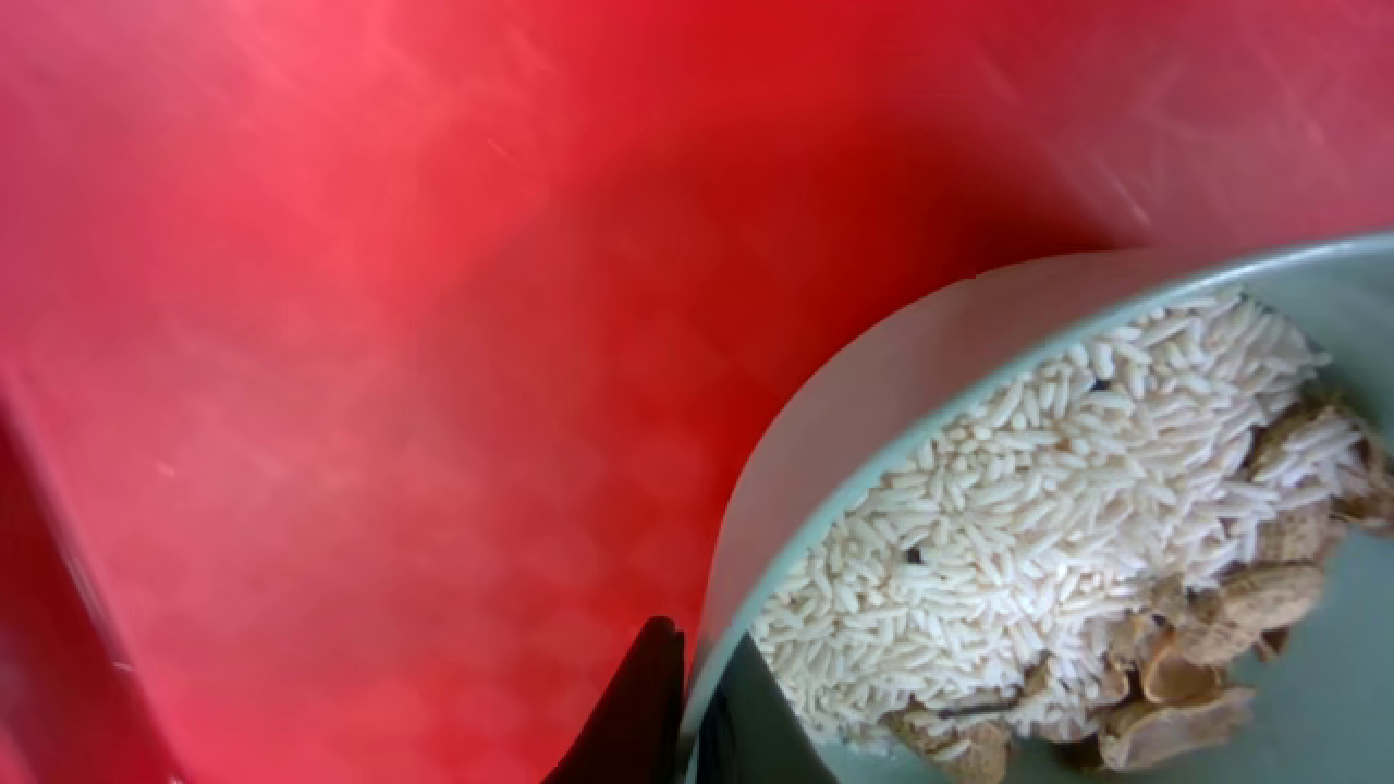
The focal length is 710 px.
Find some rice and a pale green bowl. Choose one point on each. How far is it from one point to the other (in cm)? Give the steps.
Rice: pixel (1077, 493), depth ≈ 11.1 cm
Pale green bowl: pixel (926, 362), depth ≈ 8.4 cm
Difference in the image plane ≈ 3.8 cm
Depth difference = 11.1 − 8.4 = 2.7 cm
Total distance = √(difference in the image plane² + depth difference²) = √(3.8² + 2.7²) = 4.7 cm
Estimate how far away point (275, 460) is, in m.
0.115
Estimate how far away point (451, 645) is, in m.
0.132
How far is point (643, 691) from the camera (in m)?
0.070
